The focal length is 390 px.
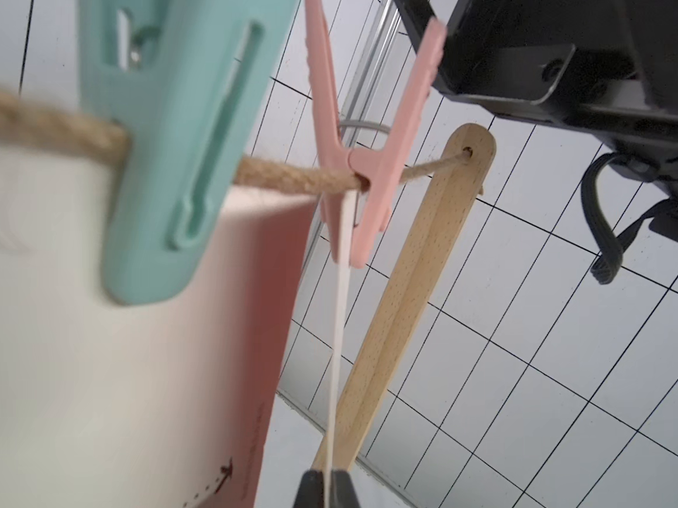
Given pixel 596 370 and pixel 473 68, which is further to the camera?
pixel 596 370

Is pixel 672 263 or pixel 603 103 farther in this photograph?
pixel 672 263

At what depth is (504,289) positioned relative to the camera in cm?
56.1

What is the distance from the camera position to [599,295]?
0.512 m

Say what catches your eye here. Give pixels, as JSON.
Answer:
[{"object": "pink peg", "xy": [376, 177]}]

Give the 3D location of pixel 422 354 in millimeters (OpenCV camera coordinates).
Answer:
(129, 148, 623)

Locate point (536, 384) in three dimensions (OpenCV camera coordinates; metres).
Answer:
(0.269, 0.168, 0.554)

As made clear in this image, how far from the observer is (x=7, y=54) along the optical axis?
25.6 centimetres

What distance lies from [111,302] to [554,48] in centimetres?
16.4

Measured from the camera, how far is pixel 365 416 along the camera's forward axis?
274mm

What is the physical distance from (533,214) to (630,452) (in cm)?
30.5

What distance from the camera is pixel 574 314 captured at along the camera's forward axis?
20.72 inches

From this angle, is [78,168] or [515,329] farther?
[515,329]

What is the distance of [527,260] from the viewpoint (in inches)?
21.46

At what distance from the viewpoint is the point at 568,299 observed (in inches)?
20.79

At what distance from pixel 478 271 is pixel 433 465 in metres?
0.302

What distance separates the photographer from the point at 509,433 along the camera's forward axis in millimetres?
576

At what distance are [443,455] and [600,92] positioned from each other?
1.959ft
